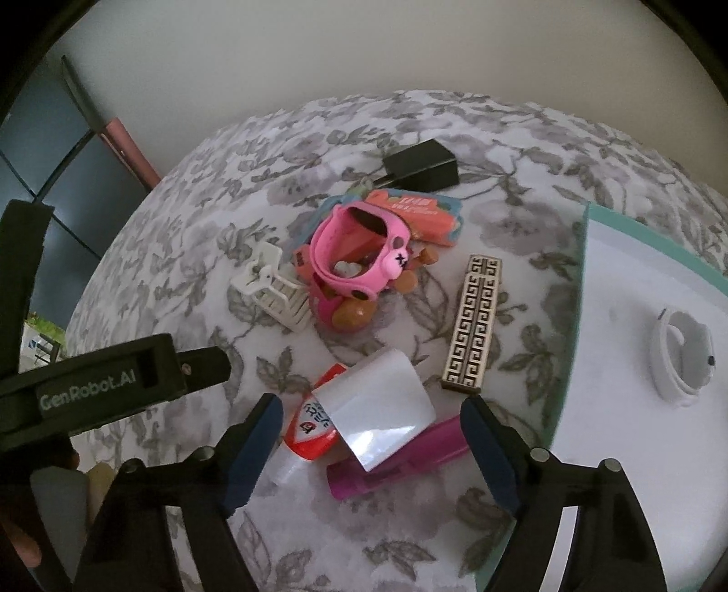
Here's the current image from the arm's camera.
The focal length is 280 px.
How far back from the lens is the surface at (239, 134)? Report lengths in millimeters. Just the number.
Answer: 458
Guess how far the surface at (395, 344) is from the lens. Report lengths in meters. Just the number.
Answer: 0.162
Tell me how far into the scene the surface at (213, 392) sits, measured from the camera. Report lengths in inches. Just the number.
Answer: 7.0
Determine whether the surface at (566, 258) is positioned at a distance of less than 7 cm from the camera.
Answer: No
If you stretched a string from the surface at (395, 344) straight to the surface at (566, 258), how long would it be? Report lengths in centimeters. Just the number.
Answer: 13.4
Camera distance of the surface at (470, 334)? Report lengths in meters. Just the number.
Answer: 0.138
